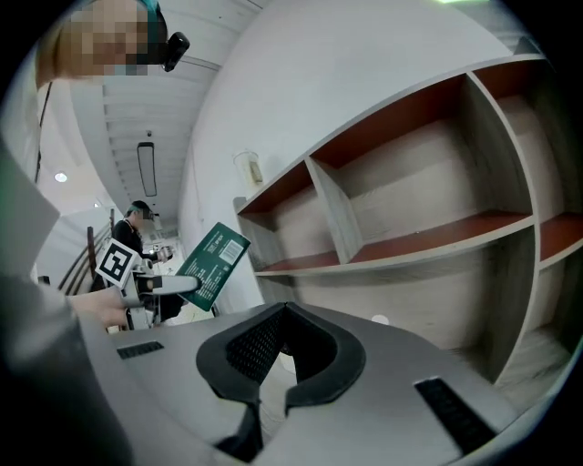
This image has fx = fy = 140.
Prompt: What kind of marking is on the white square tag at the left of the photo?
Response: A black-and-white square marker pattern

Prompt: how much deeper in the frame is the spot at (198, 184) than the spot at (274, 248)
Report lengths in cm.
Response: 64.6 centimetres.

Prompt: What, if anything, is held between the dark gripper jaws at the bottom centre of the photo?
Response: The dark jaws at the bottom centre are not holding anything.

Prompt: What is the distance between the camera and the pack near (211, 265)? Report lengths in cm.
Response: 23.0 centimetres.

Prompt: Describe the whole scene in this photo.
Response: A wide-angle view shows a gripper in front of an empty wooden shelving unit with reddish-brown surfaces, set against a white wall. On the left, a second gripper tool with a square tag is by a green package, and a person wearing head-mounted gear is at the upper left. Another person in dark clothing and a cap is in the background.

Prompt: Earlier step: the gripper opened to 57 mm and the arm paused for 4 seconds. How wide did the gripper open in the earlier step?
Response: The gripper opened to 57 mm.

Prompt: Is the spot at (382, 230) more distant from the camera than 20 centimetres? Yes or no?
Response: Yes.

